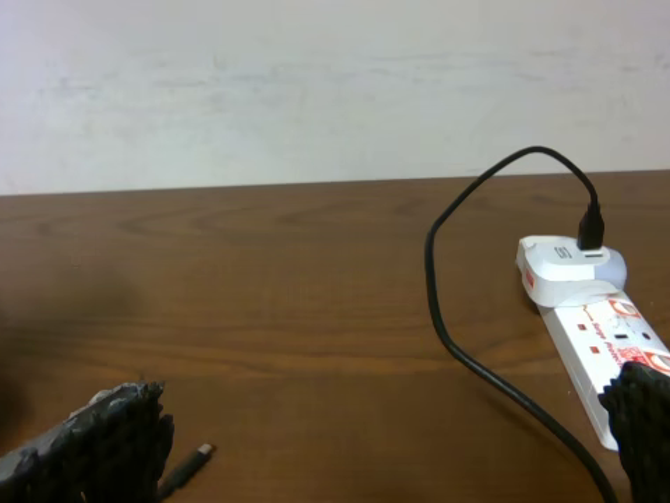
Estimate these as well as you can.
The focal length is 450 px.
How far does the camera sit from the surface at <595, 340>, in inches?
11 inches
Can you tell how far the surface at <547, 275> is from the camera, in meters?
0.31 meters
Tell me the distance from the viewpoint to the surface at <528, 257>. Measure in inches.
13 inches
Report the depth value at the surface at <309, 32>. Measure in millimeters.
522 millimeters
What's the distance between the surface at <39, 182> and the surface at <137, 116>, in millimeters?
193 millimeters
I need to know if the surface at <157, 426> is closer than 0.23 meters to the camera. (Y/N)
Y
